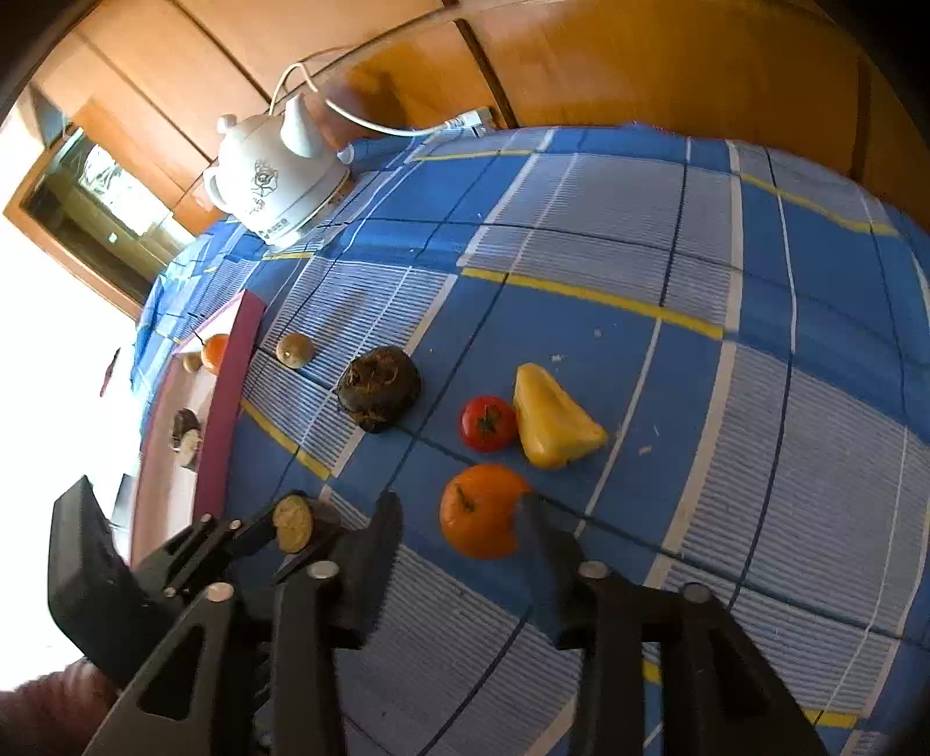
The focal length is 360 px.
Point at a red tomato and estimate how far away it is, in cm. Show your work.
Position in the image: (488, 423)
Edge pixels: (483, 395), (491, 452)
Size in the image = sqrt((491 - 483)^2 + (452 - 395)^2) = 58 px
True size: about 2.5 cm
Depth = focal length * true size / size in the image = 360 * 2.5 / 58 = 15.5 cm
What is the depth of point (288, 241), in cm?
37.5
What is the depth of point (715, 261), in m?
0.15
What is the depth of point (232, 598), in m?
0.06
